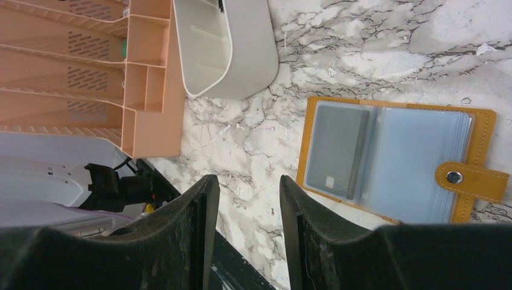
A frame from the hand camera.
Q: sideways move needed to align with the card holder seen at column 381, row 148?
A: right 11.5 centimeters
